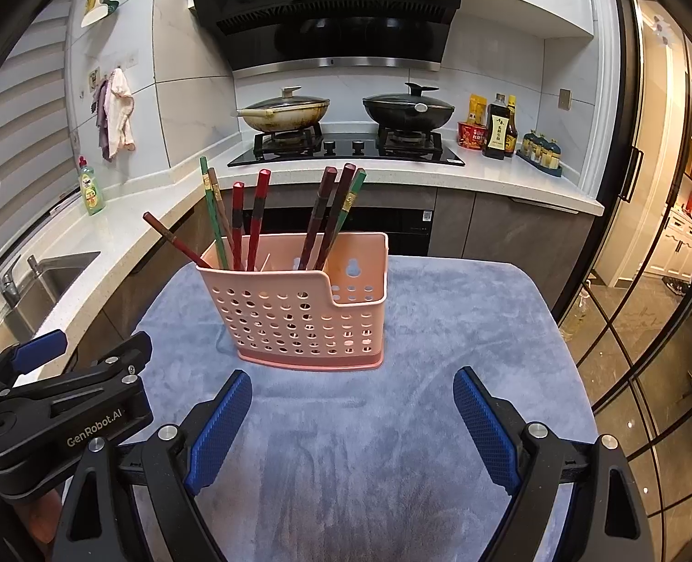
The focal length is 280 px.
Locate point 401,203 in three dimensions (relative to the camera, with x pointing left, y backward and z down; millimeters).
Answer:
(-157, -791, -226)

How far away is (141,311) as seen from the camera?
522mm

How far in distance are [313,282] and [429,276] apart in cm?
26.8

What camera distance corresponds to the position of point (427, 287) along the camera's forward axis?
0.433m

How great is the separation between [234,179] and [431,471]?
833 millimetres

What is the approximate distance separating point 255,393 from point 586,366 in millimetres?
1540

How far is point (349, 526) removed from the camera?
0.184 meters

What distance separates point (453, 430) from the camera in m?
0.253

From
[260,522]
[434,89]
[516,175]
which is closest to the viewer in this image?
[260,522]

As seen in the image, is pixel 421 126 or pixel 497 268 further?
pixel 421 126

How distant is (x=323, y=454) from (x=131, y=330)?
0.510 meters

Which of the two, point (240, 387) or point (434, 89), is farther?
point (434, 89)

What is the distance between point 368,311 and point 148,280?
1.830ft

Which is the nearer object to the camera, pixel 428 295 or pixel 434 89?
pixel 428 295

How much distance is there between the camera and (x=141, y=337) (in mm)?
130

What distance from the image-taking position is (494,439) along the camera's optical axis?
7.5cm

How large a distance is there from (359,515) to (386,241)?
26.4 cm

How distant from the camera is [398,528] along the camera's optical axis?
0.179 meters

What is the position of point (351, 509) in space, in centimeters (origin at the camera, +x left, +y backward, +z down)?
(-0.4, -19.8, 20.8)

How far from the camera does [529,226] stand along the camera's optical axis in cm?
78.1

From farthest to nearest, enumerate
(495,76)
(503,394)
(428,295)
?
(495,76) > (428,295) > (503,394)

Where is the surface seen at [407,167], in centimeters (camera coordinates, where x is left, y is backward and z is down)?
(-17.1, -74.6, -32.4)

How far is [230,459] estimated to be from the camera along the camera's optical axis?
0.237m
